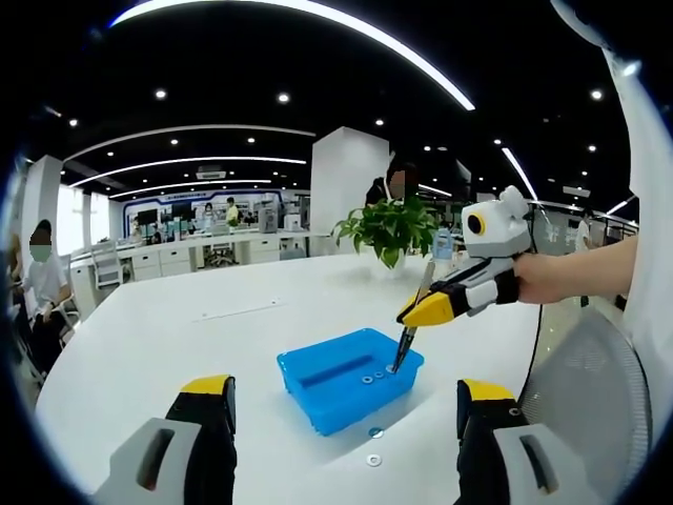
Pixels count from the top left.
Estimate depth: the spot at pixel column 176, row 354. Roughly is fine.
Approximately 0.30 m.

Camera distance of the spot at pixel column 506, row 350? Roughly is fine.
Approximately 0.35 m.

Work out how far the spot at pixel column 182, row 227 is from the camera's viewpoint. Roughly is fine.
Approximately 3.73 m.

